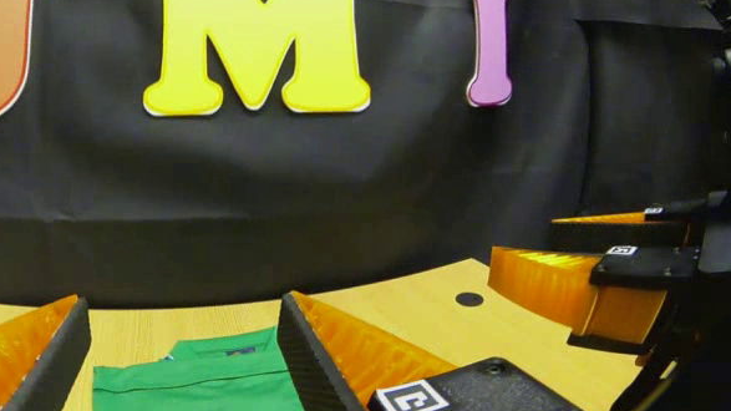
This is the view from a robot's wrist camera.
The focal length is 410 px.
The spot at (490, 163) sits 75.0 centimetres from the camera.
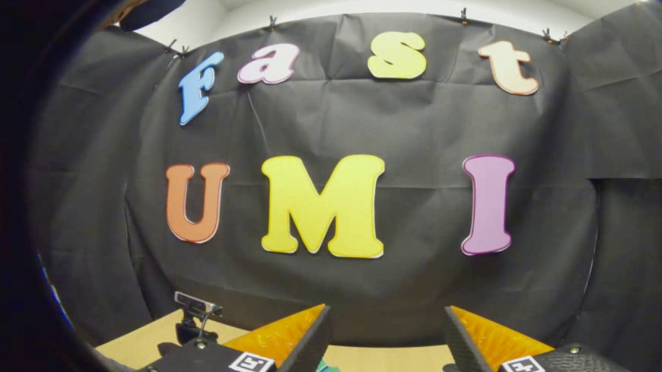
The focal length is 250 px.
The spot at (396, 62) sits 70.1 centimetres from the camera.
